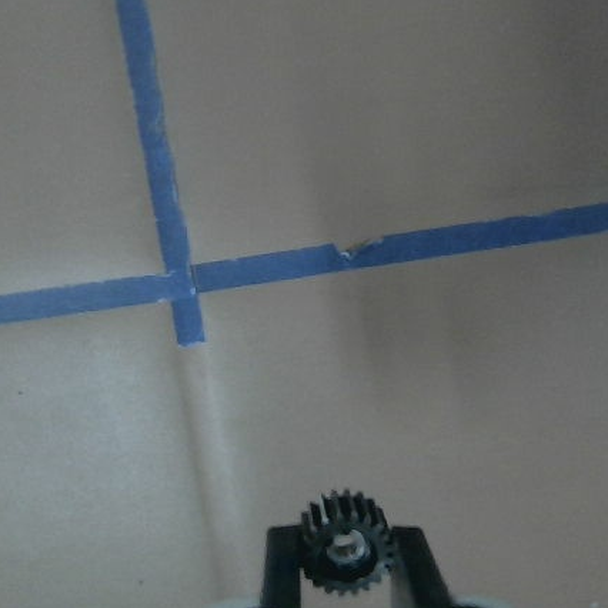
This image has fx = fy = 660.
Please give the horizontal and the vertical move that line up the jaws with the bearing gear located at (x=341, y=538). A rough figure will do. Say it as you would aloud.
left: zero centimetres, then up: one centimetre
